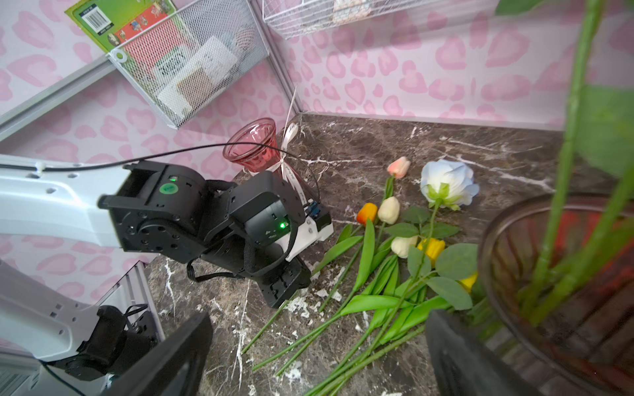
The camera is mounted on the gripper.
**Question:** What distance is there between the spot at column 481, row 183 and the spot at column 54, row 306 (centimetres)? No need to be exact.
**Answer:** 68

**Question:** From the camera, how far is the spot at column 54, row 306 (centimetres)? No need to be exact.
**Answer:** 30

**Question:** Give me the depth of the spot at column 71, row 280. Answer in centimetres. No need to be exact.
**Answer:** 58

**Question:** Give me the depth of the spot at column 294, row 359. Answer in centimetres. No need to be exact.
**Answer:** 34

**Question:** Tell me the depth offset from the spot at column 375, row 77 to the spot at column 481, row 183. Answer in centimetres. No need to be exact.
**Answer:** -20

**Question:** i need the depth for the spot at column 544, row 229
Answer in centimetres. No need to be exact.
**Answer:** 14

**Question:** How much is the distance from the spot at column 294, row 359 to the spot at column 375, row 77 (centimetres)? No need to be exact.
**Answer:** 63

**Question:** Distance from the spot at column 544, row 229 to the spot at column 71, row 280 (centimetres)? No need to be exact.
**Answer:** 92

